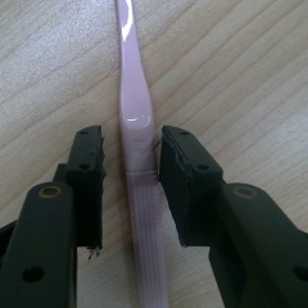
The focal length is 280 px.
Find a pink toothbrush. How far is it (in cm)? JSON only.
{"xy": [135, 97], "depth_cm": 10.5}
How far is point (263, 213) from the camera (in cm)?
6.5
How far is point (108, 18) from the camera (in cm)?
10.1
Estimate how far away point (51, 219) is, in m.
0.063
